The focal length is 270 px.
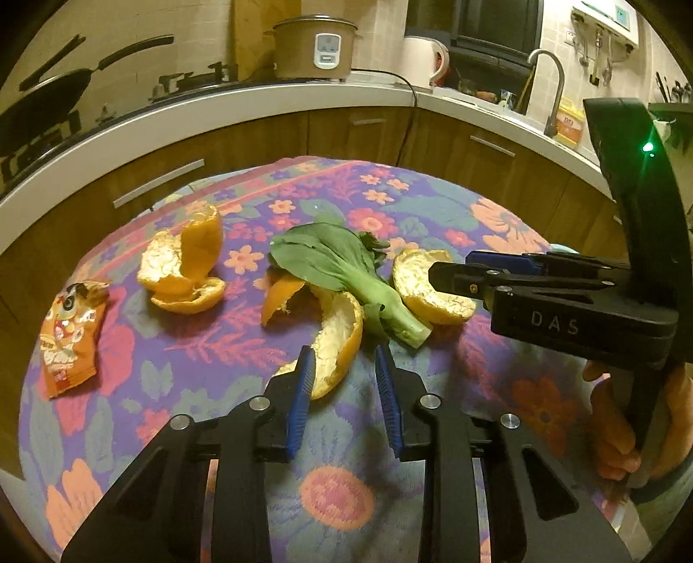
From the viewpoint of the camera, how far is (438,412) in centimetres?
7.0

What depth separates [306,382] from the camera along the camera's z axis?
0.096 m

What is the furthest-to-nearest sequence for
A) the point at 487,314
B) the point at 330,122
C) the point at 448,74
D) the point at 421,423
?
the point at 448,74 > the point at 330,122 > the point at 487,314 > the point at 421,423

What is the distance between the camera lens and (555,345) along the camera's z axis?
75mm

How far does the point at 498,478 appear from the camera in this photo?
0.164 ft

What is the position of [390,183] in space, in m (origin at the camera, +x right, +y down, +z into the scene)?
(0.054, -0.129, 0.311)

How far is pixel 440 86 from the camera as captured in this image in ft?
3.375

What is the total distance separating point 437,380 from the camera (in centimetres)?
14.3

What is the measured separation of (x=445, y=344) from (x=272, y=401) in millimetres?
119

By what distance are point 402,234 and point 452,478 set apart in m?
0.215

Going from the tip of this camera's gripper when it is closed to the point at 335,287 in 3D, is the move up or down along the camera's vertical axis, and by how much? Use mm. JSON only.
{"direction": "up", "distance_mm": 34}

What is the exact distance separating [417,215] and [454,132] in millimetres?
620

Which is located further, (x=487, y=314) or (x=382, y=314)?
(x=487, y=314)

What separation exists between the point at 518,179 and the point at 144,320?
34.43 inches

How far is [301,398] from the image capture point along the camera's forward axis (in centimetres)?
8.7

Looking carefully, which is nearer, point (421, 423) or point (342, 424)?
point (421, 423)

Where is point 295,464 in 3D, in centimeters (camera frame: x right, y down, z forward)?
(-2.5, 8.7, 10.7)

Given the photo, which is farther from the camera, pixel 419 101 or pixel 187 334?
pixel 419 101

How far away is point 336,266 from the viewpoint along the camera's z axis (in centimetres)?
16.0

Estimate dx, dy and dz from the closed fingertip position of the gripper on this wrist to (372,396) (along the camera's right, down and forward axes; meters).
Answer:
(0.014, 0.024, 0.005)

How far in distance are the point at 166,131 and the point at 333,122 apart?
1.161ft

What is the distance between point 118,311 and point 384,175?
0.334 m

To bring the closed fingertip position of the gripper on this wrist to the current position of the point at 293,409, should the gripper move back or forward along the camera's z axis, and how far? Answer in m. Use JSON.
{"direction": "back", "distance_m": 0.052}

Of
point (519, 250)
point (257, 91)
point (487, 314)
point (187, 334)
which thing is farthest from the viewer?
point (257, 91)

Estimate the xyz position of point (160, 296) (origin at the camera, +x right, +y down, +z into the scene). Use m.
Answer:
(-0.120, 0.006, 0.141)

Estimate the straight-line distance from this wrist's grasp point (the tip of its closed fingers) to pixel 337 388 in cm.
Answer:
2.2

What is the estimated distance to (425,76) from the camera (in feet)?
2.418
